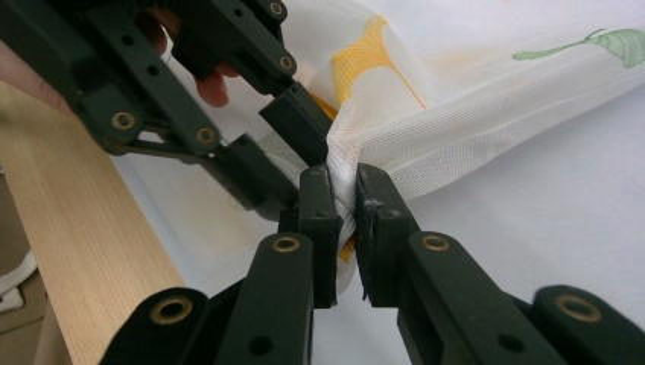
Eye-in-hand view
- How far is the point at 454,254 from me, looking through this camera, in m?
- 0.066 m from the camera.
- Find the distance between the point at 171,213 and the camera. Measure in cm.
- Looks like 19.0 cm.
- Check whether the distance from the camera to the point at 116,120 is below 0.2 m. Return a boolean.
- True
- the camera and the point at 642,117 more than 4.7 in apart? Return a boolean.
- True
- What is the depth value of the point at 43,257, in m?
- Looks like 0.208 m.
